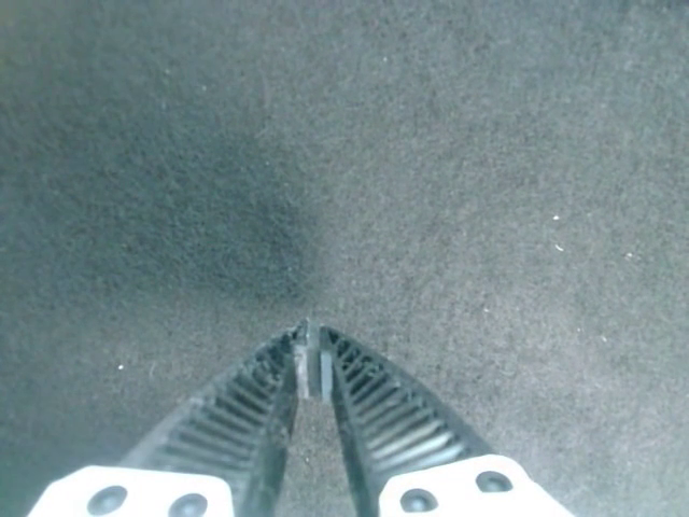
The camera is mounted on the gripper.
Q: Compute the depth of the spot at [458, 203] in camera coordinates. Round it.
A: 14cm from the camera.
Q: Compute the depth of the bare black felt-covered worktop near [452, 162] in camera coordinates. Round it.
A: 14cm from the camera.
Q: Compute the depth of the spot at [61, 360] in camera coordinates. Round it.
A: 15cm from the camera.
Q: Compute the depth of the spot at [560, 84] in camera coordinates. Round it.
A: 14cm from the camera.
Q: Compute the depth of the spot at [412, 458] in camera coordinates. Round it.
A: 8cm from the camera.
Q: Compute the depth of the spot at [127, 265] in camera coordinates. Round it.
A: 14cm from the camera.
